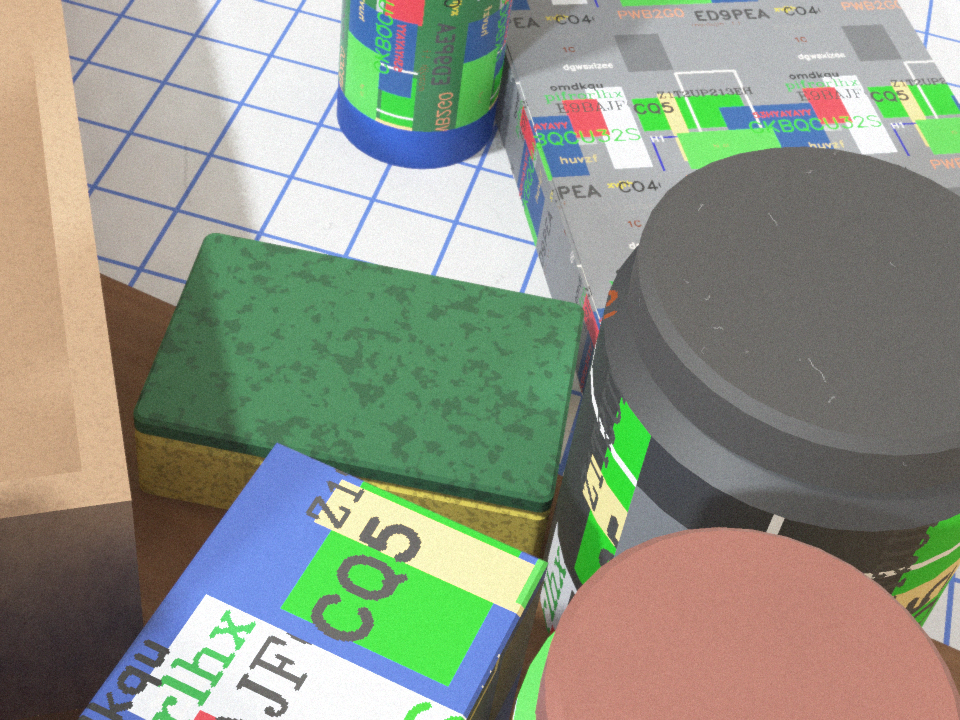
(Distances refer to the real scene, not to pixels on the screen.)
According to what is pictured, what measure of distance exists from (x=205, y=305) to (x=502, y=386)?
0.251 ft

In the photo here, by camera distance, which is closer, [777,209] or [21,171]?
[777,209]

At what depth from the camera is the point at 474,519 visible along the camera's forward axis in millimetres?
374

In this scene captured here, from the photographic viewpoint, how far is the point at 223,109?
488mm

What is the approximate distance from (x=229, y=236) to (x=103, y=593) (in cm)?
12.0

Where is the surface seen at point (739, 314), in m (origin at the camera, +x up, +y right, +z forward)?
(0.008, 0.047, 0.289)

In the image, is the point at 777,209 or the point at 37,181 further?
the point at 37,181

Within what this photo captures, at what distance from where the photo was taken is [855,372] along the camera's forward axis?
0.926ft

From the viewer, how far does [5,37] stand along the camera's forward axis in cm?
49.4

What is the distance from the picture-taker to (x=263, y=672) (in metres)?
0.282

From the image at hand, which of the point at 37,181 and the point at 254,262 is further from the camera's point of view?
the point at 37,181

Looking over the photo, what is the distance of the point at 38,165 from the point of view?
18.02 inches

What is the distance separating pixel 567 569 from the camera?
0.348m

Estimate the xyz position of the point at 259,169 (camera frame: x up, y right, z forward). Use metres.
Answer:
(0.057, -0.066, 0.472)

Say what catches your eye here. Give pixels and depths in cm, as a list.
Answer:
- sponge (361, 384): 38.1 cm

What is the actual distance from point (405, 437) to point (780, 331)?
11.4 cm

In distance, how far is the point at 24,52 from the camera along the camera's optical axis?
19.29 inches

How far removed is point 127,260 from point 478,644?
19.7 centimetres
